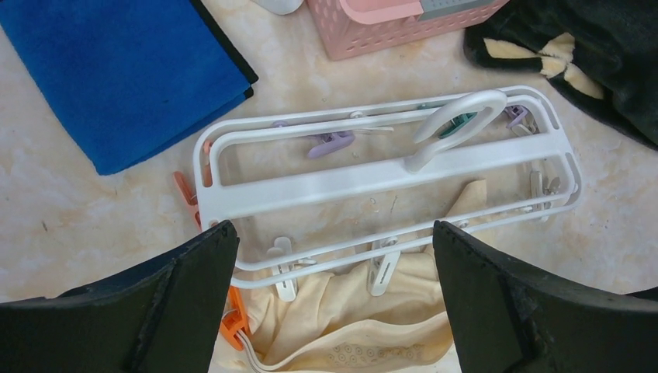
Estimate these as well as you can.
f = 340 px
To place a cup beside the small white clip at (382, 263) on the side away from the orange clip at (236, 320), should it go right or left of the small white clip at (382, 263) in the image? right
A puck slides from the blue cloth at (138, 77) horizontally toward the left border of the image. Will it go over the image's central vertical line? no
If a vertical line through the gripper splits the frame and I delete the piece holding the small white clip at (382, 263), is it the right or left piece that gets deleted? right
